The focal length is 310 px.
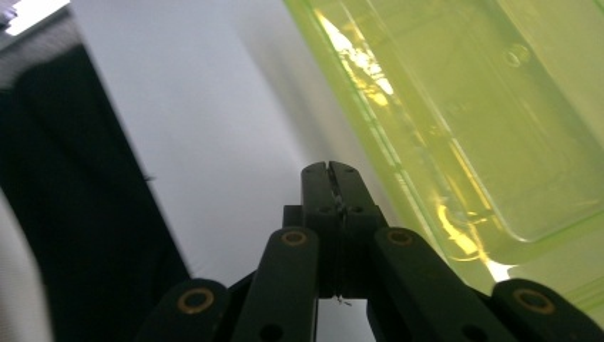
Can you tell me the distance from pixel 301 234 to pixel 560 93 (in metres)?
0.14

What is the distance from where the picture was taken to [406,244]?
0.225 feet

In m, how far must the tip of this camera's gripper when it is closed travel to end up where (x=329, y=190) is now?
0.02

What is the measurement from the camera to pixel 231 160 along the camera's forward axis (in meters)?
0.15

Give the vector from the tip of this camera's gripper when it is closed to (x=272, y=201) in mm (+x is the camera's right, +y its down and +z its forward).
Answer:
(-22, 8, 32)

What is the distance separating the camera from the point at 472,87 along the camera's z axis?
0.14m

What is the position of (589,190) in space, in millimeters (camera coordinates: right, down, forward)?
(121, 8, 130)

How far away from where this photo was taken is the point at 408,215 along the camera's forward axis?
12.5 cm

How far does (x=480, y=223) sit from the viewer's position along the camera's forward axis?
0.12 meters

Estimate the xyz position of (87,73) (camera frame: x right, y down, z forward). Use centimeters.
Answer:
(-16.8, -7.6, 24.1)

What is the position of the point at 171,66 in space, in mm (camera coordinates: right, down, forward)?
(-68, -55, 162)

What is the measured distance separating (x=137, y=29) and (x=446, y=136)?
170mm

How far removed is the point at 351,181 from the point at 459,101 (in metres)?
0.08

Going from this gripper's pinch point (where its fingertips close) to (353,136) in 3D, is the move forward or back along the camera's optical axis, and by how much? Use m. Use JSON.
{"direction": "forward", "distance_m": 0.033}

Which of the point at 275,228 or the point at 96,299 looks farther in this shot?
the point at 96,299

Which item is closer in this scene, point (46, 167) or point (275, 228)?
point (275, 228)

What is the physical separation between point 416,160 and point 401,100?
2.9 centimetres

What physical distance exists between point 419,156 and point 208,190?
0.328 ft

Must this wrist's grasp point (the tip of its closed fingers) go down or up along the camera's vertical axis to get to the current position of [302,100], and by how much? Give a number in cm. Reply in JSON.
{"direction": "up", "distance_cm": 4.1}

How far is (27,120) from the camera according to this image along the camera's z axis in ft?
0.78

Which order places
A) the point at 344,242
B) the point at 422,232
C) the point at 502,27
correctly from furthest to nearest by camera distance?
the point at 502,27, the point at 422,232, the point at 344,242

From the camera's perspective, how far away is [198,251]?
0.14 meters

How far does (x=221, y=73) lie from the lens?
0.16 metres

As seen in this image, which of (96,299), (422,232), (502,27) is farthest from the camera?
(96,299)

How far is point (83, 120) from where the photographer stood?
0.765ft

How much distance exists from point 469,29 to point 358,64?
0.181ft

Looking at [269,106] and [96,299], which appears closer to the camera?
[269,106]
